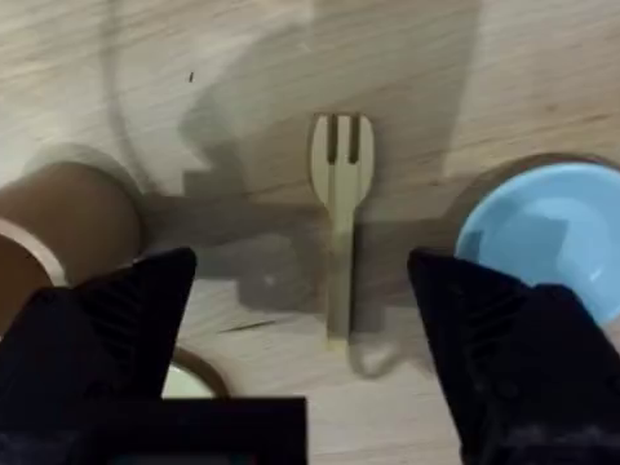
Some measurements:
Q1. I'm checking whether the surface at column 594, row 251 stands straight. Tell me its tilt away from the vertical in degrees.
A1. 84

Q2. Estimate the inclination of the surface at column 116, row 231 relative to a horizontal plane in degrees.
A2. 88

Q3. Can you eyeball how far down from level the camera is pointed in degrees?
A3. 65

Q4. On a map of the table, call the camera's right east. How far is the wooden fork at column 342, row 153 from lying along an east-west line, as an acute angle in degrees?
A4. 88

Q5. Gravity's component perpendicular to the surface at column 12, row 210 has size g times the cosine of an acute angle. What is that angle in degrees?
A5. 83

